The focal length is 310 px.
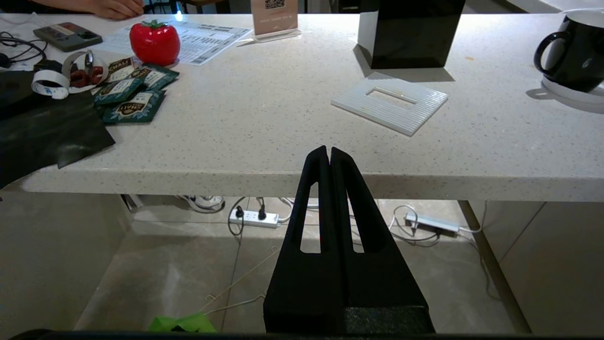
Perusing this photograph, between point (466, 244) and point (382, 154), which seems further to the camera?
point (466, 244)

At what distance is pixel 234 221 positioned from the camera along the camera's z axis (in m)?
1.283

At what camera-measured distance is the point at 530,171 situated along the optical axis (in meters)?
0.356

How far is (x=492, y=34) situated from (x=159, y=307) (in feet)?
4.077

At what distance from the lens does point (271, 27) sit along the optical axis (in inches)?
25.90

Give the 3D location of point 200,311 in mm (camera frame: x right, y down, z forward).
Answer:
(-355, 451, 1038)

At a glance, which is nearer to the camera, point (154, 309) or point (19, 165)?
point (19, 165)

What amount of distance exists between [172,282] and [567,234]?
120.4 centimetres

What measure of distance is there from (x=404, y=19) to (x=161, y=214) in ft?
3.984

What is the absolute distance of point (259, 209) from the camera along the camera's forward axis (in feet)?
4.271

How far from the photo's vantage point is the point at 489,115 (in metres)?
0.445

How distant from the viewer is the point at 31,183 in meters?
0.377

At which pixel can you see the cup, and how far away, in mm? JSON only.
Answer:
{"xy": [574, 51], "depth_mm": 432}

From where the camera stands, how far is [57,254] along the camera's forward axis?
0.930 meters

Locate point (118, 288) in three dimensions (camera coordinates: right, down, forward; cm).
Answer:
(-67.1, 39.7, 110.0)

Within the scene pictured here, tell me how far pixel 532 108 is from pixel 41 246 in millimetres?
1206

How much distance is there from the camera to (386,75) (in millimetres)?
537

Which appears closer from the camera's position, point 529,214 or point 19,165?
point 19,165
